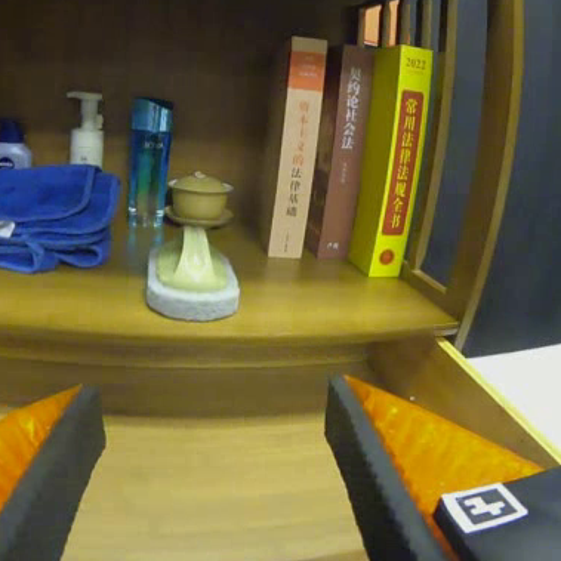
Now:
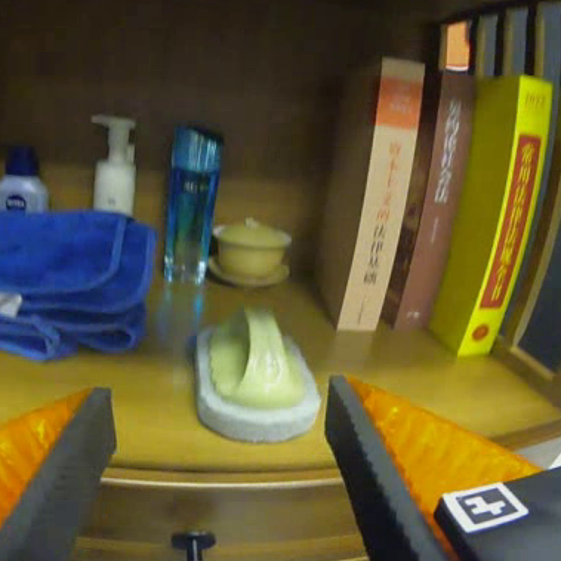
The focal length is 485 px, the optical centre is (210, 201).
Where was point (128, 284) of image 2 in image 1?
[96, 214]
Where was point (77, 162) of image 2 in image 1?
[55, 129]
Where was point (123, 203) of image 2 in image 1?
[94, 160]
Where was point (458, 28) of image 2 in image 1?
[372, 11]
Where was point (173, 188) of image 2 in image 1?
[135, 148]
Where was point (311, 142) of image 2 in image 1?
[248, 110]
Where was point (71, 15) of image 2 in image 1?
[48, 10]
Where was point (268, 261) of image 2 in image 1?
[214, 205]
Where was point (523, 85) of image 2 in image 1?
[404, 51]
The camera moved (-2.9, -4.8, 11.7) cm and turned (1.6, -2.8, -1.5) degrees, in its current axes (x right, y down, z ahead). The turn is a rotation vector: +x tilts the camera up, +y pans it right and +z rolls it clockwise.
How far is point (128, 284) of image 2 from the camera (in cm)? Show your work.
Match in image 1: (96, 214)
Lens distortion: too large to triangulate
Depth by eye ≈ 37.0 cm
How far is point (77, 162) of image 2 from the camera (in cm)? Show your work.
Match in image 1: (55, 129)
Lens distortion: too large to triangulate
Depth by eye ≈ 55.2 cm
